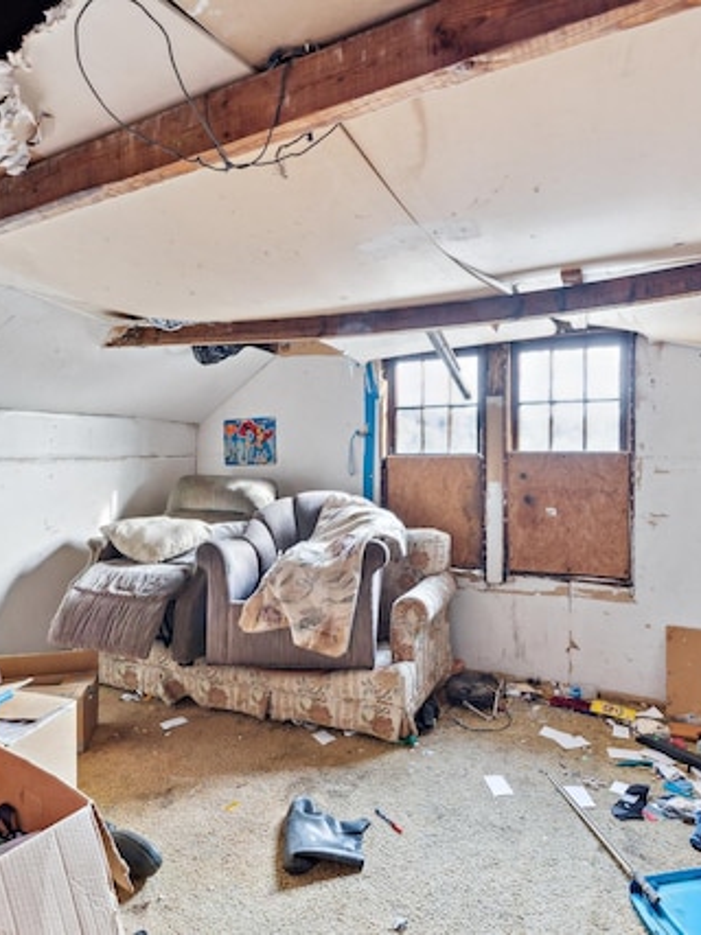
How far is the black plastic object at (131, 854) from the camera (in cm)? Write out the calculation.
Endpoints: (110, 823), (139, 886)
True span ≈ 21.8 cm
Span in pixels = √((139 − 110)² + (886 − 823)²) = 69 px
Focal length ≈ 570 px
Distance from the camera = focal length × true span ÷ span in pixels = 570 × 21.8 ÷ 69 = 180.1 cm
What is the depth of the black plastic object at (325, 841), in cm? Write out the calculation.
Endpoints: (281, 827), (368, 827)
True span ≈ 28.8 cm
Span in pixels = 368 − 281 = 87 px
Distance from the camera = focal length × true span ÷ span in pixels = 570 × 28.8 ÷ 87 = 188.7 cm
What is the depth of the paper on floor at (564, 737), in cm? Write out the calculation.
Endpoints: (538, 732), (589, 746)
True span ≈ 24.5 cm
Span in pixels = √((589 − 538)² + (746 − 732)²) = 53 px
Distance from the camera = focal length × true span ÷ span in pixels = 570 × 24.5 ÷ 53 = 263.5 cm
